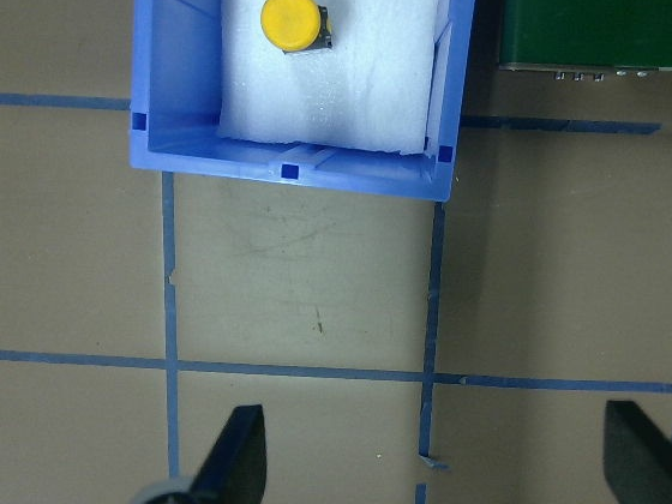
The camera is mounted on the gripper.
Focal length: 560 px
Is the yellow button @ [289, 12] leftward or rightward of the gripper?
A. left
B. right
A
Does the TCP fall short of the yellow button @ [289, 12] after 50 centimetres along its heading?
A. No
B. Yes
A
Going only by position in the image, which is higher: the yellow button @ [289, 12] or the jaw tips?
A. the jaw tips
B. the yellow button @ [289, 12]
B
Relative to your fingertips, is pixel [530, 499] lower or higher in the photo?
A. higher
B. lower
B
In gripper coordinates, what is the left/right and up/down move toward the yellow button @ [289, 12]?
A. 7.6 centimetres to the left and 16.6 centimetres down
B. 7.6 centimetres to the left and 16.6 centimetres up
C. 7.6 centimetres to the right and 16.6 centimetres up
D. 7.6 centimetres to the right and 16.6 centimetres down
B
